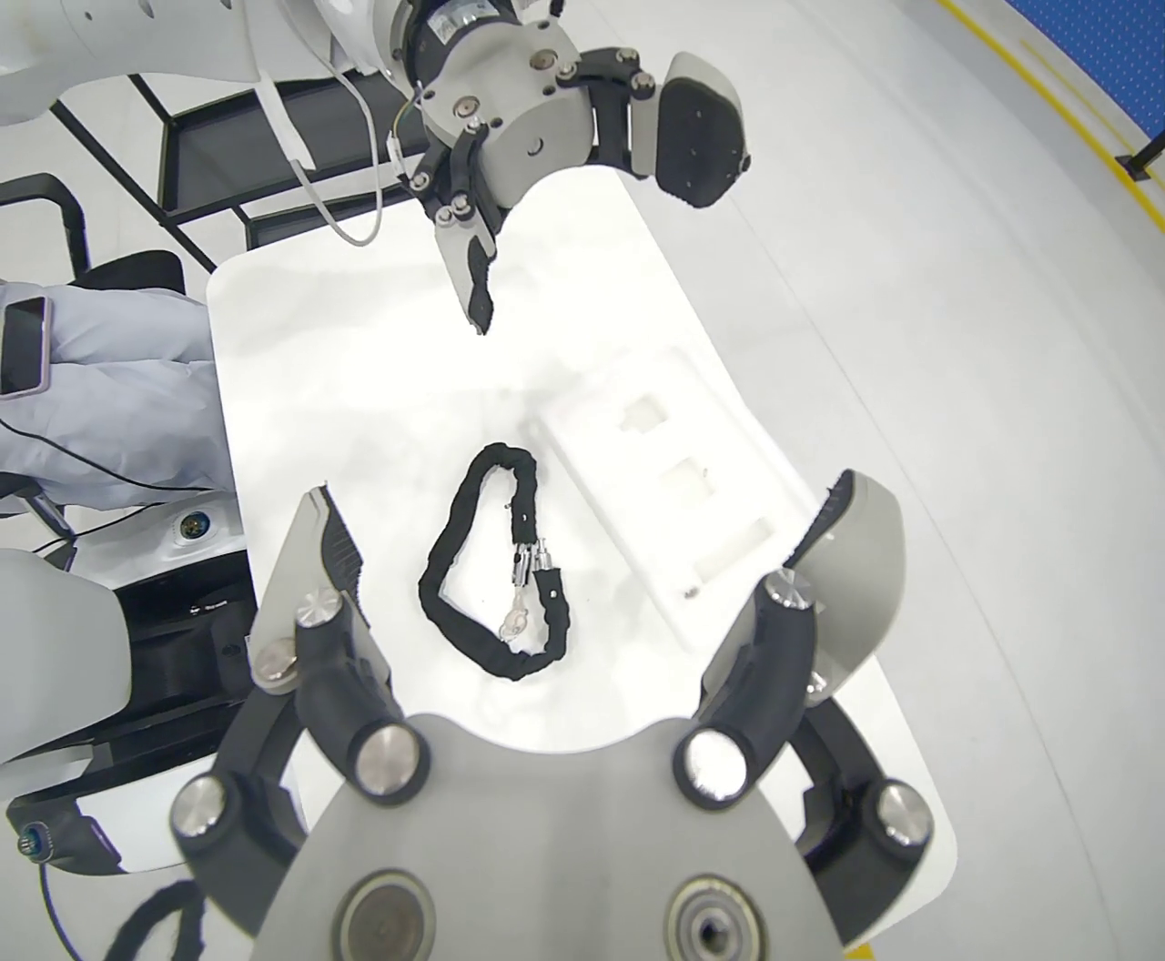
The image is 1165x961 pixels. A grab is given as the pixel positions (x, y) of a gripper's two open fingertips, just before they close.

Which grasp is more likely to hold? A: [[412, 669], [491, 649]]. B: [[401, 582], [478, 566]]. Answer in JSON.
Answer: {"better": "B", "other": "finger_hits_object"}

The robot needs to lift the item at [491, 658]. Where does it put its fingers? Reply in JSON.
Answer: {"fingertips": [[410, 566], [482, 550]]}

